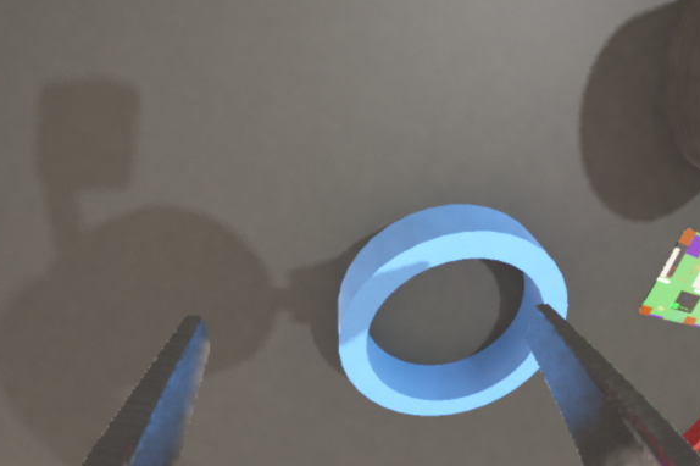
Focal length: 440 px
Query: Give me the side offset to the card, measured from the fingertips. Roughly is fine. Don't use digits.
Result: twenty centimetres right
Query: Which way must you shift to be aligned with the roll of tape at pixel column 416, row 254: left or right?
Result: right
Query: What left-right and up-down translation of the end effector aligns it with the spot at pixel column 339, row 111, leaving depth alone? Roughly is fine. Don't use digits.
Result: one centimetre left, four centimetres up
Query: What move do the gripper fingers need, in their own frame, to reach the spot at pixel column 29, row 11? Roughly is fine. Don't use digits.
Result: thirteen centimetres left, nine centimetres up, seven centimetres forward
Query: What's the sideways correction so the jaws line up with the spot at pixel column 637, row 266? Roughly is fine. Don't use digits.
Result: fifteen centimetres right
